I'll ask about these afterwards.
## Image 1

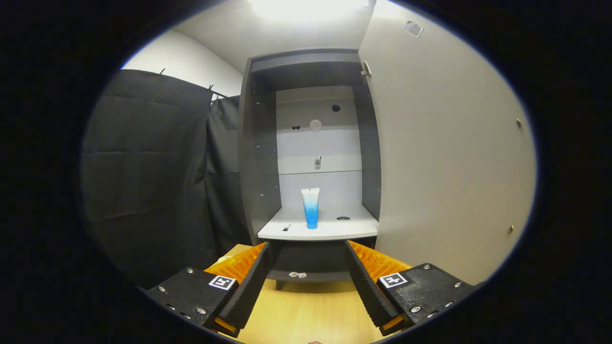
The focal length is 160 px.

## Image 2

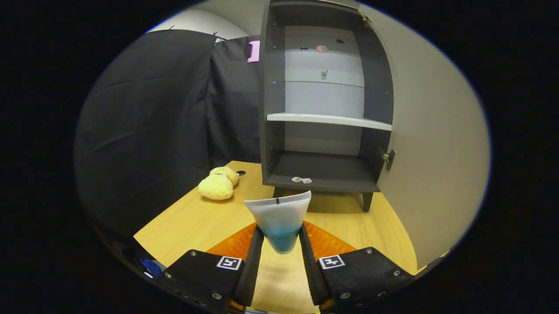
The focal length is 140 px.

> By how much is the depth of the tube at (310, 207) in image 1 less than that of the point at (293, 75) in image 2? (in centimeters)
9.2 cm
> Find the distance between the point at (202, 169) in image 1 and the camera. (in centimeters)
Approx. 87.2 cm
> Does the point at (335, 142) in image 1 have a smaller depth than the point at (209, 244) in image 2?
No
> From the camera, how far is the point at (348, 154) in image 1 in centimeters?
Approx. 62.5 cm
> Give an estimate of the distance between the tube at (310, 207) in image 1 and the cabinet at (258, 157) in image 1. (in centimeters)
Approx. 22.6 cm
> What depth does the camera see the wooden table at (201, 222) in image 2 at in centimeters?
Approx. 37.3 cm
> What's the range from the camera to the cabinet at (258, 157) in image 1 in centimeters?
Approx. 44.7 cm
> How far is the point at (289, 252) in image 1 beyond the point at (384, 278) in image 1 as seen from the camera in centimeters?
Approx. 51.4 cm
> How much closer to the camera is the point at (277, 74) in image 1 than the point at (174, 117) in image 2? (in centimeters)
23.9 cm
